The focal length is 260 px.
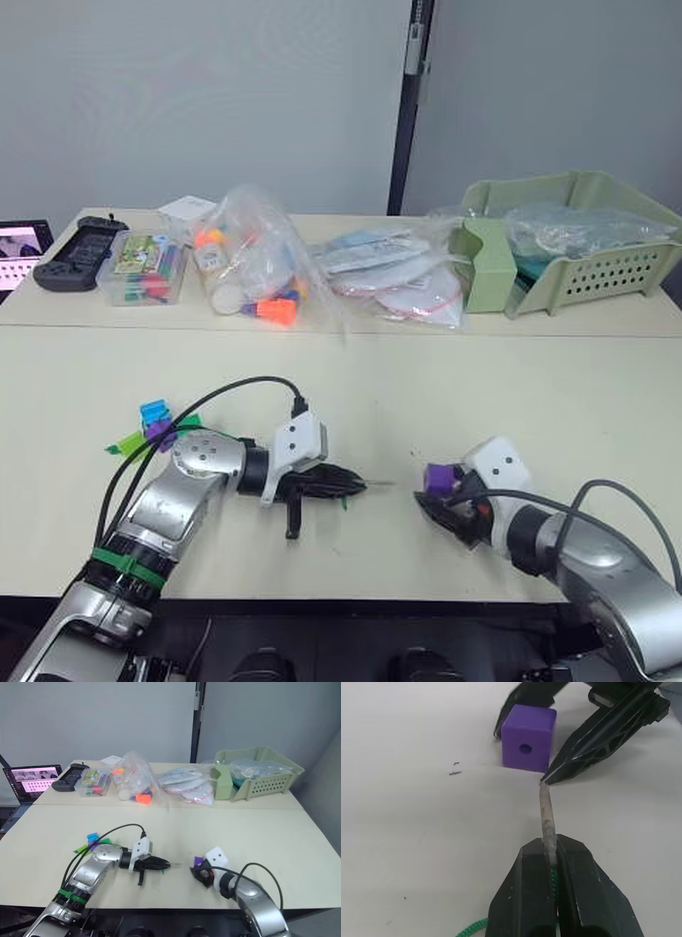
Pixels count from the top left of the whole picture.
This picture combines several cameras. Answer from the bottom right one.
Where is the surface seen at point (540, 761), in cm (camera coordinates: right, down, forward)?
(1.8, -2.9, 16.1)

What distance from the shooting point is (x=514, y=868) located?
3.03 inches

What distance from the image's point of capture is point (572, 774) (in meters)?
0.154

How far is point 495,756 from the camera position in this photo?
0.580 ft

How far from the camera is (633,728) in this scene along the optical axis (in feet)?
0.484

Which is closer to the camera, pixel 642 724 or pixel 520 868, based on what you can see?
pixel 520 868

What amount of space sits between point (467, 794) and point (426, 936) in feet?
0.256

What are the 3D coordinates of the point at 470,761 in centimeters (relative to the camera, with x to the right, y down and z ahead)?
(-2.6, -3.1, 17.3)

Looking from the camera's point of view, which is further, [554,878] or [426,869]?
[426,869]

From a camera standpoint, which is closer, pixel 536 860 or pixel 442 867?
pixel 536 860

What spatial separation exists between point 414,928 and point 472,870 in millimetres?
31

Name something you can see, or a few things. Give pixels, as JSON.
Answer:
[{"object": "lace", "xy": [546, 817]}]

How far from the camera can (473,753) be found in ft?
0.588

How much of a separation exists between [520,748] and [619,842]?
78 mm

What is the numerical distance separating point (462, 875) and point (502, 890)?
4.7 centimetres

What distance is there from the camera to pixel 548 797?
11.4 cm

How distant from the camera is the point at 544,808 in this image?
0.105 m

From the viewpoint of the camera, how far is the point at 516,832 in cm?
13.1
